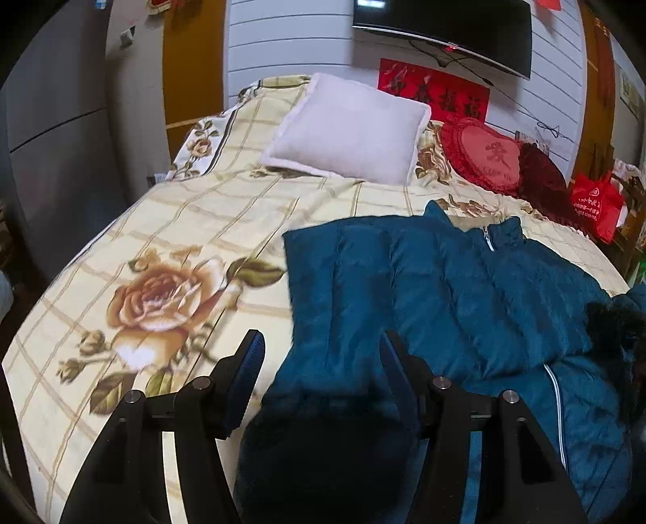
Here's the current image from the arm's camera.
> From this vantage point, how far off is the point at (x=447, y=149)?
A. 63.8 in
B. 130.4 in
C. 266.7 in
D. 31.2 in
D.
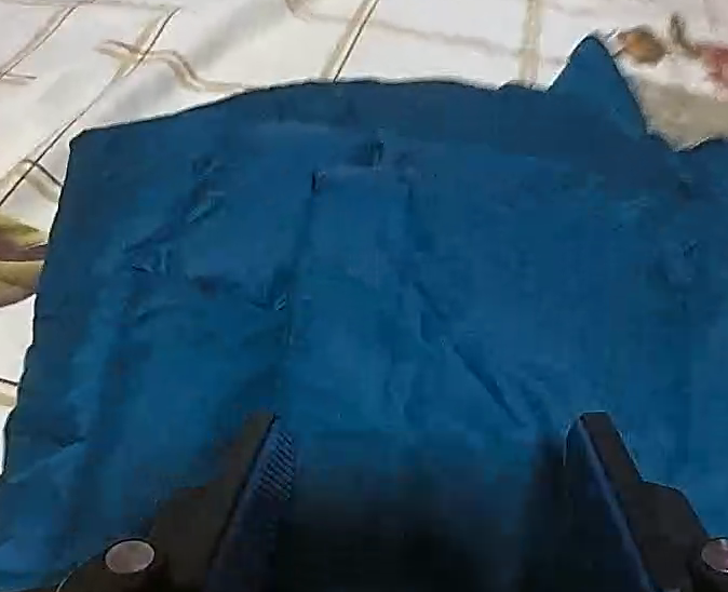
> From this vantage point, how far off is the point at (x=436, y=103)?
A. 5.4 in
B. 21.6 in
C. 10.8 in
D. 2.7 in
C.
